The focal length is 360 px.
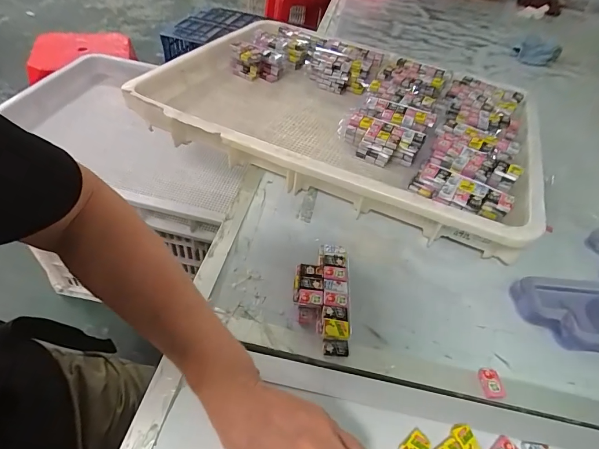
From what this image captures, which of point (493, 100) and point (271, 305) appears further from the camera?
point (493, 100)

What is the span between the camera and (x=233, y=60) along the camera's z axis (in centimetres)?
70.0

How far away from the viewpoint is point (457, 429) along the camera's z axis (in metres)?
0.317

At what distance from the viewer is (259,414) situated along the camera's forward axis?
0.254 metres

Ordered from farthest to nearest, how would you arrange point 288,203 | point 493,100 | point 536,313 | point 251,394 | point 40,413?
1. point 493,100
2. point 288,203
3. point 536,313
4. point 40,413
5. point 251,394

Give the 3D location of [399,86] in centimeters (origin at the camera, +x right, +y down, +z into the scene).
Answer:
(18.6, -25.7, 66.4)

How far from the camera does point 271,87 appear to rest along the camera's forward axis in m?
0.716

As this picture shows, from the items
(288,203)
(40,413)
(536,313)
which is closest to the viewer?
(40,413)

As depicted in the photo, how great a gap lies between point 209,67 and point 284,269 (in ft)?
1.606

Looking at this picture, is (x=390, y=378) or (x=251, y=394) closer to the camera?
(x=251, y=394)

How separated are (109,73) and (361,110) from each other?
2.620 ft

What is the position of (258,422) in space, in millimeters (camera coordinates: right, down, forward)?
(-29, 139, 249)

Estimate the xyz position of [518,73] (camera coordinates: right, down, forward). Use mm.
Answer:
(652, -450, 1064)

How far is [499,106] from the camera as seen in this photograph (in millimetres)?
644

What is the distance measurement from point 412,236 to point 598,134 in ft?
2.216

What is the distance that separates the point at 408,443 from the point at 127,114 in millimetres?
934

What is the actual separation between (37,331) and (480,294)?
1.655ft

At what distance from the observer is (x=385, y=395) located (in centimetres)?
33.7

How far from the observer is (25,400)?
1.132 ft

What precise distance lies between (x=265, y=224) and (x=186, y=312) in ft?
0.701

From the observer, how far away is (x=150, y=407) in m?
0.311

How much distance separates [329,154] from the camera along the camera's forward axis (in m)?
0.574

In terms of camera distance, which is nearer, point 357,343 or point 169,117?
point 357,343
